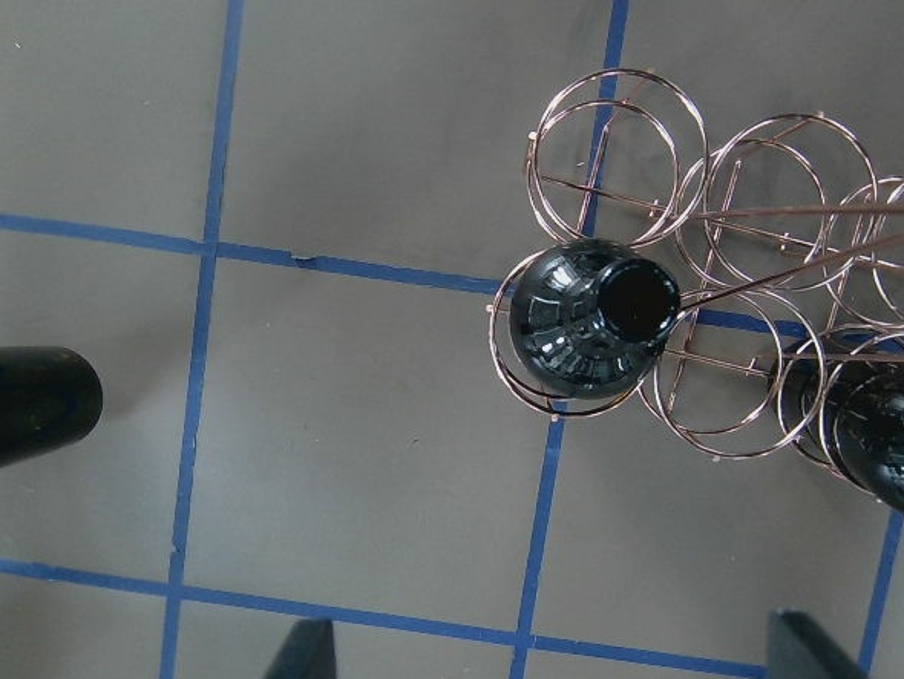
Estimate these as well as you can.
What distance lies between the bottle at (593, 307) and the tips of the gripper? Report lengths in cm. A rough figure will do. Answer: It measures 10 cm.
